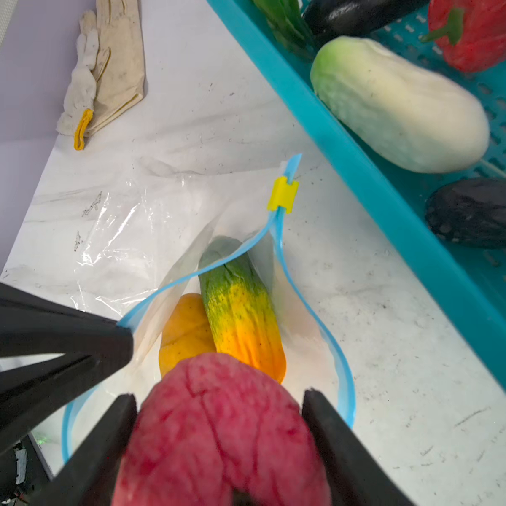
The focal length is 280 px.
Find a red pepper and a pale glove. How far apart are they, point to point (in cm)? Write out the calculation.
Red pepper: at (481, 30), depth ≈ 16.8 cm
Pale glove: at (74, 120), depth ≈ 45.1 cm
Offset across the image ≈ 38.9 cm
Depth offset = 45.1 - 16.8 = 28.3 cm
Total distance = √(offset across the image² + depth offset²) = √(38.9² + 28.3²) = 48.1 cm
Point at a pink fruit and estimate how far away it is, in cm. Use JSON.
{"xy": [220, 436], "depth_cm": 6.8}
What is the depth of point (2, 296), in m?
0.104
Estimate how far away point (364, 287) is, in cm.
21.4
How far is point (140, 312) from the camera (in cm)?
12.6
